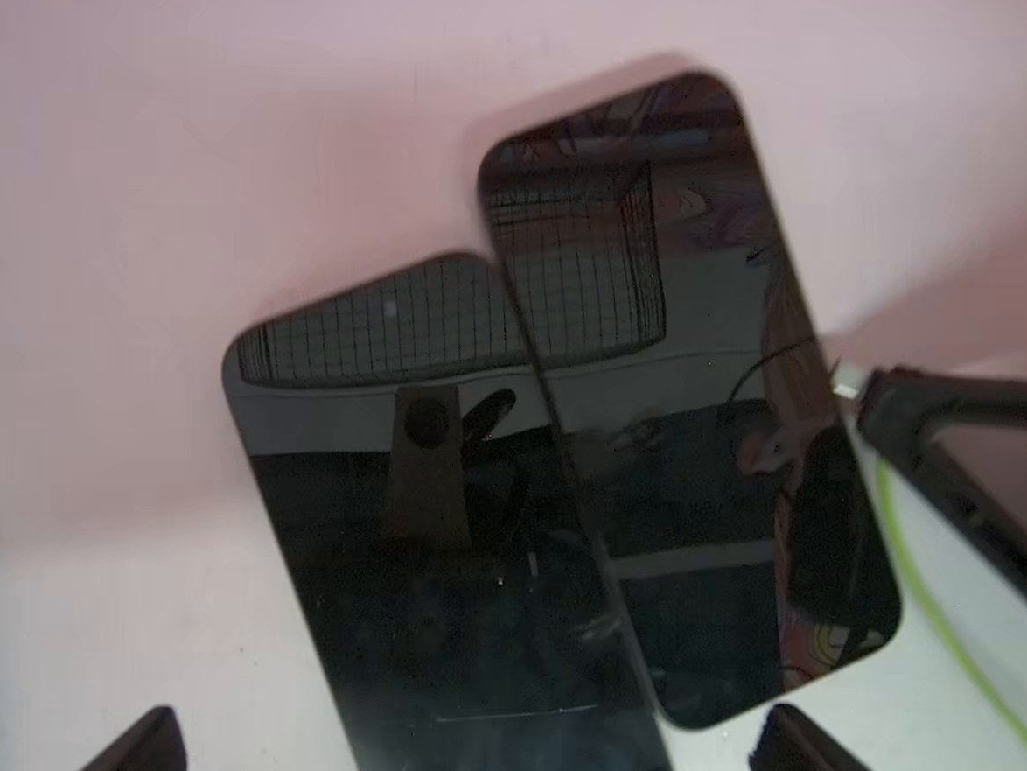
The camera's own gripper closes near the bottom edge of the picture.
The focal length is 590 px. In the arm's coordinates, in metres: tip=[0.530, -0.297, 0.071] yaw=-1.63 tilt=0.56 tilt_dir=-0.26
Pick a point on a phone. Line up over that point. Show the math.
Phone: pixel (466, 627)
Spot straight below the gripper: (443, 651)
Offset right in the image ~ 0.006 m
Offset up in the image ~ 0.005 m
Image right, in the arm's axes = (cos(yaw), sin(yaw)) = (cos(-1.63), sin(-1.63)) = (-0.059, -0.998)
Image up, in the arm's axes = (-sin(yaw), cos(yaw)) = (0.998, -0.059)
Move = offset right * image right + offset up * image up = 0.006 * (-0.059, -0.998) + 0.005 * (0.998, -0.059) = (0.005, -0.006) m
Goal = tip + move = (0.530, -0.297) + (0.005, -0.006) = (0.535, -0.303) m
Distance to move = sqrt(0.005**2 + (-0.006)**2) = 0.008 m
Lined up before moving (within 0.02 m)? 0.008 < 0.02, so yes
